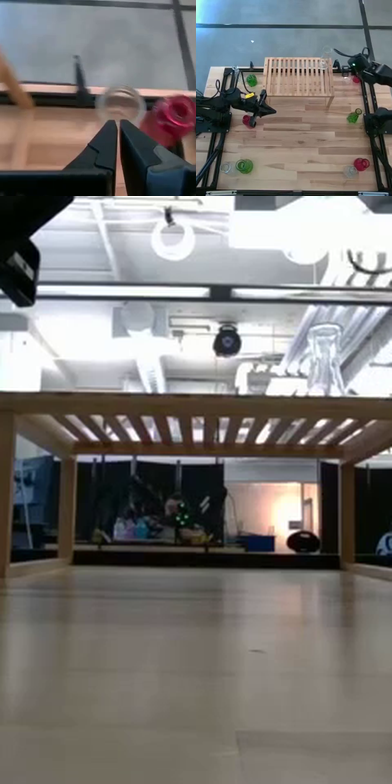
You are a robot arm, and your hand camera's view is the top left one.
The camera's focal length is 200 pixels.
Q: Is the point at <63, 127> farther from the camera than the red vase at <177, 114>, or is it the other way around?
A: The point at <63, 127>.
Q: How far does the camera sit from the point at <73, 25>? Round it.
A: Approx. 157 cm.
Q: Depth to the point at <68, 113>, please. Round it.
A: Approx. 34 cm.
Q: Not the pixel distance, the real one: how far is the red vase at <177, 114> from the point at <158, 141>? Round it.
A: Approx. 4 cm.
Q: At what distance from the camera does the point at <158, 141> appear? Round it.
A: Approx. 24 cm.
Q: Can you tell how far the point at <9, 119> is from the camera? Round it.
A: Approx. 34 cm.
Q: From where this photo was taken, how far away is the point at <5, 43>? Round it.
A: Approx. 145 cm.
